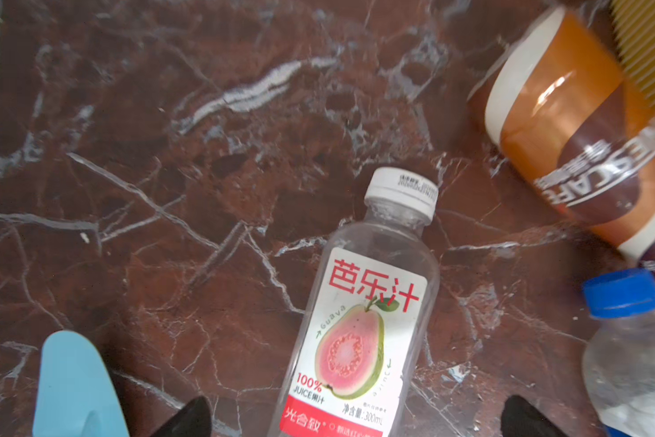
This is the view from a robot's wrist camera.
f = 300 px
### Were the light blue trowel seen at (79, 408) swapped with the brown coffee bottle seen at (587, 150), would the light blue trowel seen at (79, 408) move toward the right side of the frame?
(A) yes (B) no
A

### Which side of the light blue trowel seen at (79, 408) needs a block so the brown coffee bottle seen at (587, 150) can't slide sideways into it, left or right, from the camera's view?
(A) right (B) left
A

